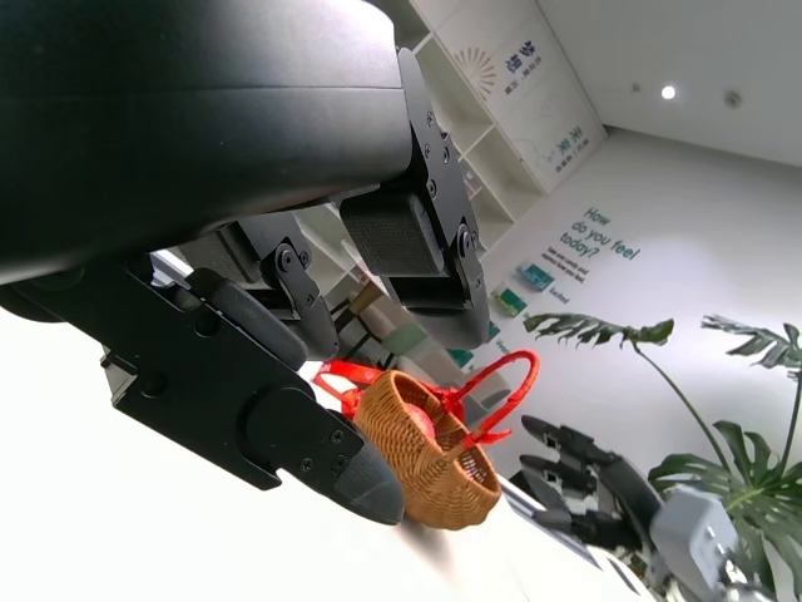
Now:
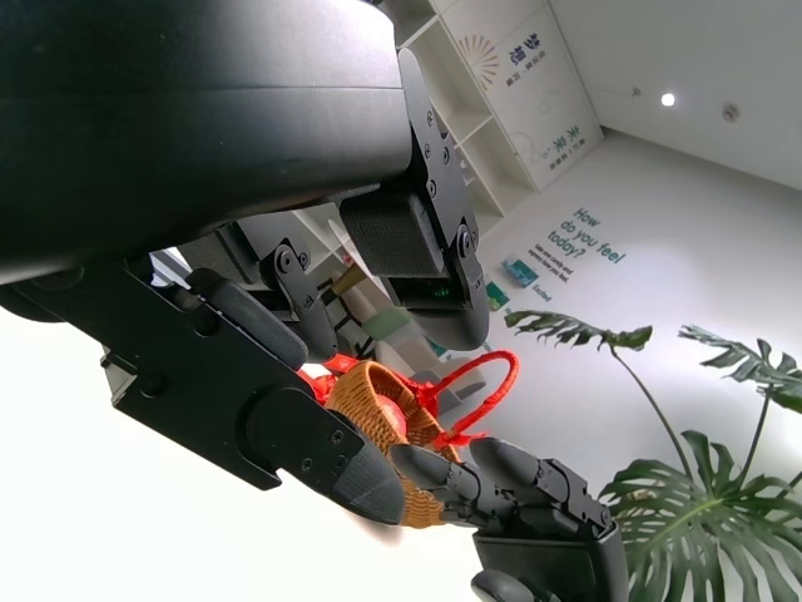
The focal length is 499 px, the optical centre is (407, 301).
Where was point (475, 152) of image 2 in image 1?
[480, 162]
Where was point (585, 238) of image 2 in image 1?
[598, 237]
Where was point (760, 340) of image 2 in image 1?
[786, 325]
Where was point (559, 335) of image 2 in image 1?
[579, 336]
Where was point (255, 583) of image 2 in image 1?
[302, 585]
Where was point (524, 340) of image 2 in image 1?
[545, 343]
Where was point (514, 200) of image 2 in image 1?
[523, 205]
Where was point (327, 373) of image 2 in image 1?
[353, 386]
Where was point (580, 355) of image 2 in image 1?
[603, 354]
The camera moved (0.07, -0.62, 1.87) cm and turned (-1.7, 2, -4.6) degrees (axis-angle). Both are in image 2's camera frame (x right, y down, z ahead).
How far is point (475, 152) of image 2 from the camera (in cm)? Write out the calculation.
In image 1: (480, 162)
Lens distortion: small
Corrected for the turn = (480, 162) rotated by (1.7, -2, 4.6) degrees = (474, 152)
Disparity in x = 474 - 475 = -1 px, too small to triangulate
Depth ~ 405.6 cm
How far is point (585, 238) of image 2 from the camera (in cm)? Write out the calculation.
In image 1: (598, 237)
Lens distortion: small
Corrected for the turn = (598, 237) rotated by (1.7, -2, 4.6) degrees = (584, 238)
Disparity in x = 584 - 585 = -1 px, too small to triangulate
Depth ~ 355.5 cm
